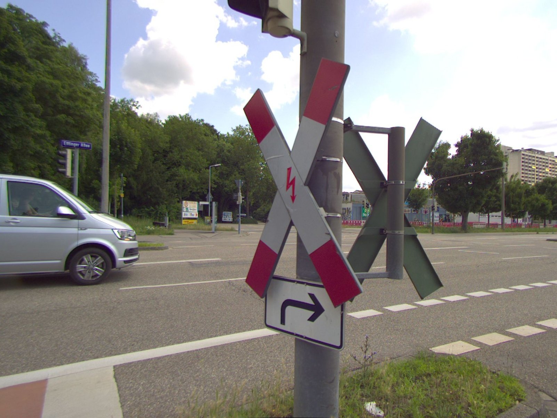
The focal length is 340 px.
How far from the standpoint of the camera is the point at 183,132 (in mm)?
55352

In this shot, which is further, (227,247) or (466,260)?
(227,247)

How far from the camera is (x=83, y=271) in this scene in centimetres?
758

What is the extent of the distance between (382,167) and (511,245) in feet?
55.3

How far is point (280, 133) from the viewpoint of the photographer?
7.22ft

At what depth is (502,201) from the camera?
152 feet

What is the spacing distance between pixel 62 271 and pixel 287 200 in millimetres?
7427

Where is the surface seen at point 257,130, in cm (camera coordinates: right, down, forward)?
(-12, -44, 202)

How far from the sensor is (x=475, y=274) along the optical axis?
805cm

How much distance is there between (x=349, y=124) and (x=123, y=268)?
7.35m

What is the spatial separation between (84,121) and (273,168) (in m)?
30.6

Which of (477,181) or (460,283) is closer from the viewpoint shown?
(460,283)

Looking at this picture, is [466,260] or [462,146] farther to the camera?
[462,146]

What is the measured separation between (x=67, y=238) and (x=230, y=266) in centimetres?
346

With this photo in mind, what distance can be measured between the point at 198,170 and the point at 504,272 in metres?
55.4

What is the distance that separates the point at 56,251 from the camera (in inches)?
248

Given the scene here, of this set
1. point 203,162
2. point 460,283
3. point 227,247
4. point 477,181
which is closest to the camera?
point 460,283

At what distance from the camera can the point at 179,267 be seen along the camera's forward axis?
826 cm

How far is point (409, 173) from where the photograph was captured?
2391mm

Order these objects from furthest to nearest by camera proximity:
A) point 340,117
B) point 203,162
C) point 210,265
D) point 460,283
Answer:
point 203,162 → point 210,265 → point 460,283 → point 340,117

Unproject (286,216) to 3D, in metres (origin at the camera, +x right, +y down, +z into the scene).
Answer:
(0.04, 0.04, 1.86)

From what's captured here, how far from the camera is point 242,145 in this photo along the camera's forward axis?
200 feet

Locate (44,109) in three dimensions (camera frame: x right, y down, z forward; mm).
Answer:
(-15967, -6495, 24090)
